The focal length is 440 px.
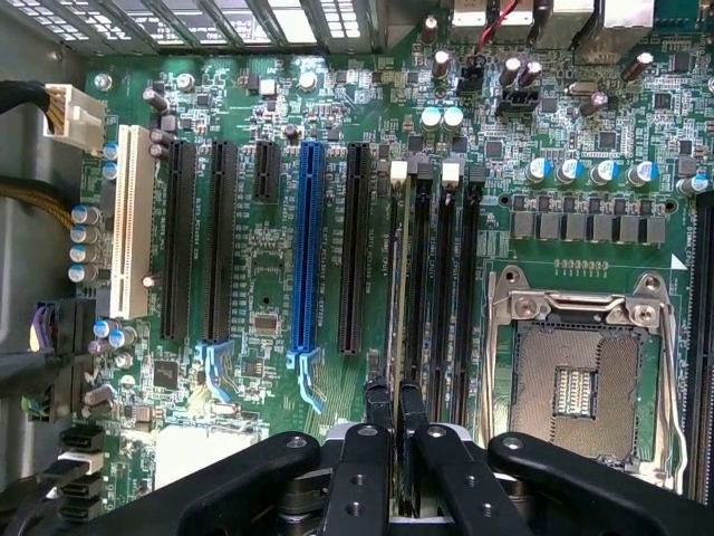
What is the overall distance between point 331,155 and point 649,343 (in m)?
0.156

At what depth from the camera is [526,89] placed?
176 millimetres

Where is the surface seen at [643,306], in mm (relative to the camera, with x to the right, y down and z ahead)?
(116, 13, 175)

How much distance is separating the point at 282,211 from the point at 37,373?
0.110 metres

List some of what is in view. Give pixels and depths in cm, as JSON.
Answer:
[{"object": "ram", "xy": [398, 289], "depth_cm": 18.9}]

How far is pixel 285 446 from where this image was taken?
0.101 meters

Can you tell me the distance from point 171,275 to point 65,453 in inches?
3.95

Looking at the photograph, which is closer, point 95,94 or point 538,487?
point 538,487

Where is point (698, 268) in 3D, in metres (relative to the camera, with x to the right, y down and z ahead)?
(0.138, -0.002, 0.175)

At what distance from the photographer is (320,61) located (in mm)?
196

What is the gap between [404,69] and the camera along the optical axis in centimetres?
19.2

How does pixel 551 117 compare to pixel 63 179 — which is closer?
pixel 551 117

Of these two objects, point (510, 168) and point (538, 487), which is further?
point (510, 168)

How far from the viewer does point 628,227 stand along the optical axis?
17.5cm

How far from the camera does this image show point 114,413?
0.209 metres

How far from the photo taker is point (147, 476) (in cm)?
20.7

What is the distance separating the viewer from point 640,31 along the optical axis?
156 mm

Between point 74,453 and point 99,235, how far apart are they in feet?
0.340
